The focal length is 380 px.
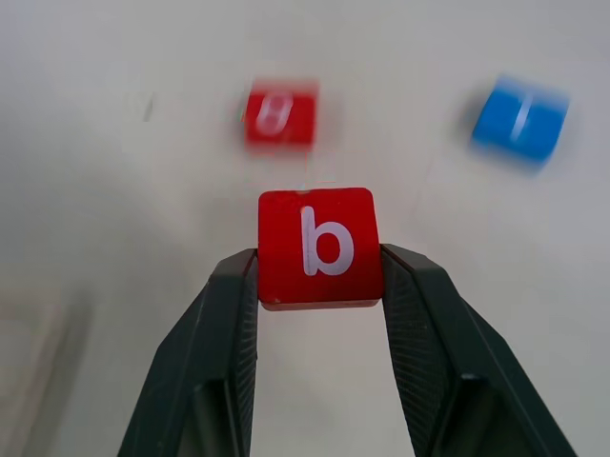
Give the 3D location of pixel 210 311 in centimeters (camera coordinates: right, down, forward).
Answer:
(-1.7, 1.5, 6.9)

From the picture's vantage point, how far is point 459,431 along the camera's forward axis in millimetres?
63

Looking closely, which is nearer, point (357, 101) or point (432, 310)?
point (432, 310)

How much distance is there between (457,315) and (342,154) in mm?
123

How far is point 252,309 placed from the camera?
0.082m

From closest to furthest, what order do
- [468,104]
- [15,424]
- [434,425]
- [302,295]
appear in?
[434,425] → [302,295] → [15,424] → [468,104]

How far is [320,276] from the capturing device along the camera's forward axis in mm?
96

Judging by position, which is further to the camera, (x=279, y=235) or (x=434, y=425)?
(x=279, y=235)

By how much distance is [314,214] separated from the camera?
0.339 feet

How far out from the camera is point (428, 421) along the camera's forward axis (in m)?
0.067

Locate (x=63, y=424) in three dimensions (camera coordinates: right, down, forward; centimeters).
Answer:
(-8.7, 7.2, 13.7)

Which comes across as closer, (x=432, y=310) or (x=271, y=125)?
(x=432, y=310)

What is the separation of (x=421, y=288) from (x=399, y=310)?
0.012m

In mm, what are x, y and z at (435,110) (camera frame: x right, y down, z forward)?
(68, -60, 189)

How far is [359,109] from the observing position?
0.189 meters

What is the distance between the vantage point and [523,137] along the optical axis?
6.66 inches

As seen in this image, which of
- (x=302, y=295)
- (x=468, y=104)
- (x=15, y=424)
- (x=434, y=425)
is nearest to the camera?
(x=434, y=425)

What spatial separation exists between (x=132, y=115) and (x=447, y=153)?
161 mm

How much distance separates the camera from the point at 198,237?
166mm

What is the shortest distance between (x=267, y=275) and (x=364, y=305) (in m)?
0.027

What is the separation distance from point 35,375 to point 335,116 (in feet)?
0.560

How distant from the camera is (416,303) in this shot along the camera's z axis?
0.236ft

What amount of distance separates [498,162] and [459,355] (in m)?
0.145
